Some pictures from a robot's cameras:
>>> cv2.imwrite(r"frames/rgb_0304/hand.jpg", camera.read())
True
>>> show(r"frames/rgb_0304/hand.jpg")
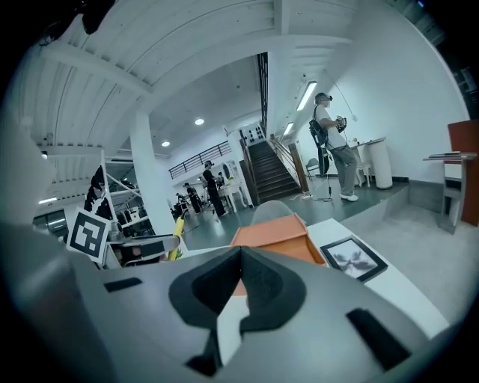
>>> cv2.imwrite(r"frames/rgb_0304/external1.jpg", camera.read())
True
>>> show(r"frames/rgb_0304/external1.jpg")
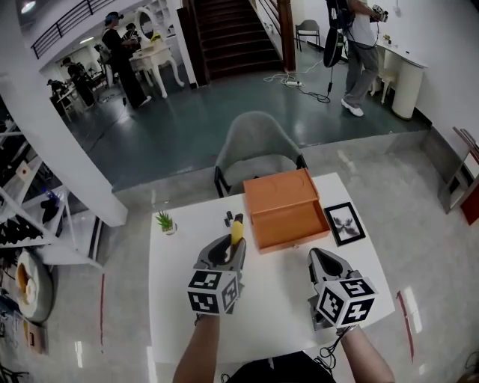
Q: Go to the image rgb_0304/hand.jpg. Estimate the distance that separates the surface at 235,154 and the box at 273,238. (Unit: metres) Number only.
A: 3.10
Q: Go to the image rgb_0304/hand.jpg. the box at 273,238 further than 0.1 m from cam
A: yes
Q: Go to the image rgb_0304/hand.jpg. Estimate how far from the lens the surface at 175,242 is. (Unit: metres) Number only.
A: 0.18
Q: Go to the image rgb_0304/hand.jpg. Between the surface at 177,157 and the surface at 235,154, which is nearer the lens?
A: surface at 235,154
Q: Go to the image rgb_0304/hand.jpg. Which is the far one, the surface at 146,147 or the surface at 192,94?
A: surface at 192,94
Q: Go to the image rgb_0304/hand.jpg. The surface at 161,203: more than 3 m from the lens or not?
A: no
